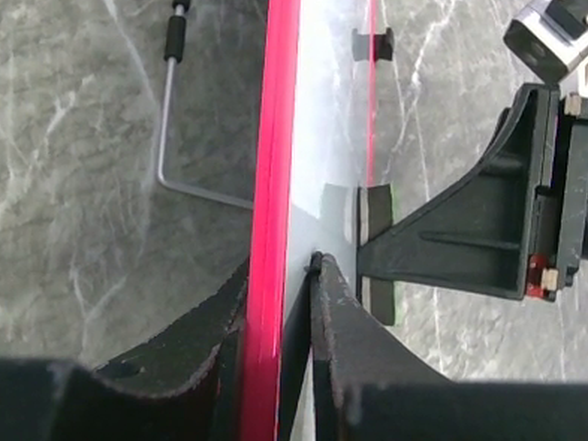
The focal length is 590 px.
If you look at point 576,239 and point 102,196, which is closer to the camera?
point 576,239

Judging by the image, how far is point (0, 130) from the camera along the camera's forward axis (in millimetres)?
273

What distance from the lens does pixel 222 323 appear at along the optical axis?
0.097 m

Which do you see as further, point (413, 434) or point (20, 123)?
point (20, 123)

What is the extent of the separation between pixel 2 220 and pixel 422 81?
37.1cm

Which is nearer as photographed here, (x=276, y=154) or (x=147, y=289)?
(x=276, y=154)

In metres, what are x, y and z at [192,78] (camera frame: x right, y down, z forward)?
(-0.061, -0.085, 0.350)

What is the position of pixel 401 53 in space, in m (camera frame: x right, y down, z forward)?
(0.094, -0.146, 0.501)

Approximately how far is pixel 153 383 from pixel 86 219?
0.791 feet

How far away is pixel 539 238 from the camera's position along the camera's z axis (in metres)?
0.266

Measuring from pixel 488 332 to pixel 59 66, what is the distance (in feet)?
1.346

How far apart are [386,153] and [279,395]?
0.382 m

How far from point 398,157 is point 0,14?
0.989 feet

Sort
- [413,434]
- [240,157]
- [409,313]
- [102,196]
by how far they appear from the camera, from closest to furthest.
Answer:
[413,434] → [102,196] → [240,157] → [409,313]

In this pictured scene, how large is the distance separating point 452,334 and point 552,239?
238 mm

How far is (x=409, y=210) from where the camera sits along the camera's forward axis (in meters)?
0.472

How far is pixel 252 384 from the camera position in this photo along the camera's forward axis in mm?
97

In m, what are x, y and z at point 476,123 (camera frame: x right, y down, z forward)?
(0.180, -0.096, 0.568)

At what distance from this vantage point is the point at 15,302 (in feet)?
0.876

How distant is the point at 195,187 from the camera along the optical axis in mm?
338

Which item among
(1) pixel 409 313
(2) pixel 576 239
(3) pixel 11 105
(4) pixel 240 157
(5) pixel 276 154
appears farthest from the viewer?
(1) pixel 409 313

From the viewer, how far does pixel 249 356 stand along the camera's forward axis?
98 mm

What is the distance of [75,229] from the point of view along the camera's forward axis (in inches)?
11.41
